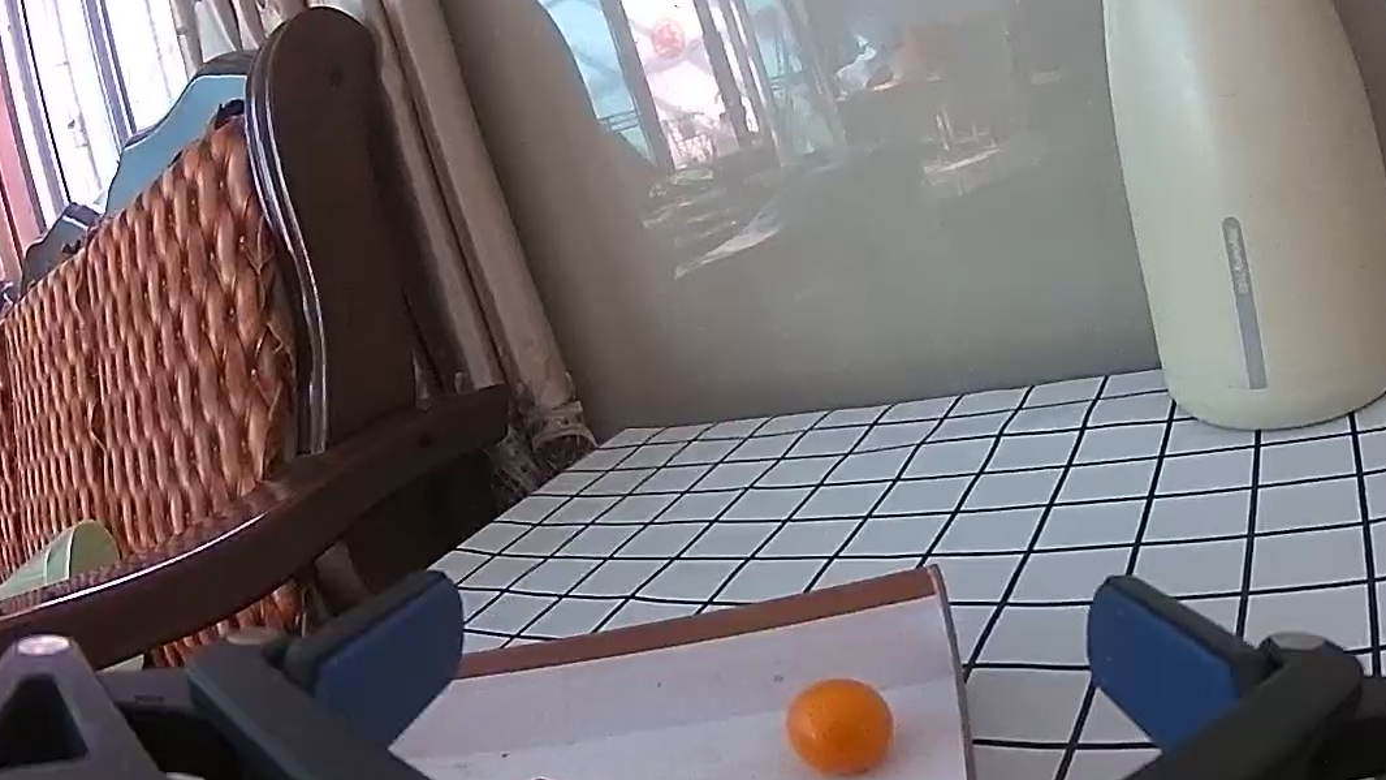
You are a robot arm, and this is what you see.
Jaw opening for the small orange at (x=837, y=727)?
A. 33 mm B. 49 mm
A
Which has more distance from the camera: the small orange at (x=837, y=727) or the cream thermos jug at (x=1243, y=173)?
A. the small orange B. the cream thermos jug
B
